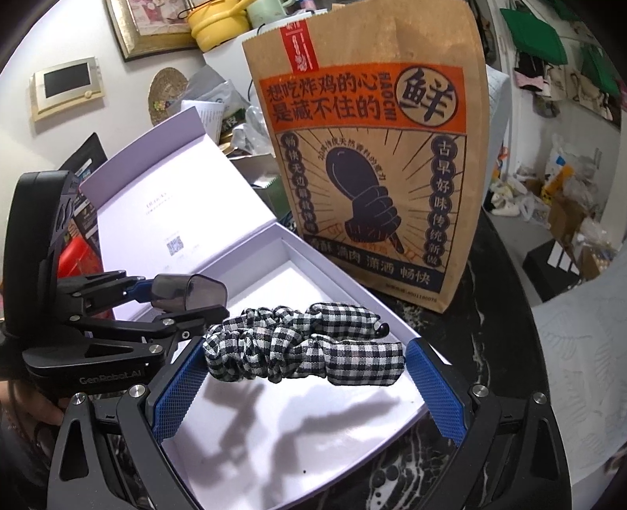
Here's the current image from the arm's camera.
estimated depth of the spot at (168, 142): 29.9 cm
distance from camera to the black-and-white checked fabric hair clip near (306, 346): 9.8 cm
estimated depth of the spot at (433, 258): 16.2 cm
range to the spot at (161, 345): 10.1 cm
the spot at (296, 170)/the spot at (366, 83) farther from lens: the spot at (296, 170)
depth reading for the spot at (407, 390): 15.1 cm
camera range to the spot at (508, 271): 20.0 cm
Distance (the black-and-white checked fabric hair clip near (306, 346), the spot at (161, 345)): 7.6 cm
